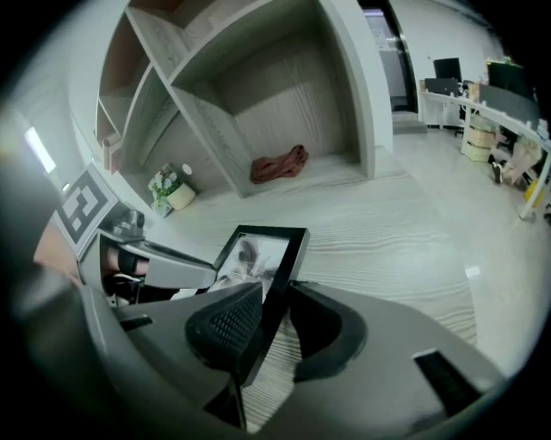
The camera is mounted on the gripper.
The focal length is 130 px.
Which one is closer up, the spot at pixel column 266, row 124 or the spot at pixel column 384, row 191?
spot at pixel column 384, row 191

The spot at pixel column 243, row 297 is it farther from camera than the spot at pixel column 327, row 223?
Nope.

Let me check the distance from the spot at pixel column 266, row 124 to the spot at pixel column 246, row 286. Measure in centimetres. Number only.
33.0

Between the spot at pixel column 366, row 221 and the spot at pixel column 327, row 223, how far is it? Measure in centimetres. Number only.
4.7

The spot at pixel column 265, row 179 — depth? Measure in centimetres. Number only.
29.8

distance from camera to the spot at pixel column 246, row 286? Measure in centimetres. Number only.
9.6

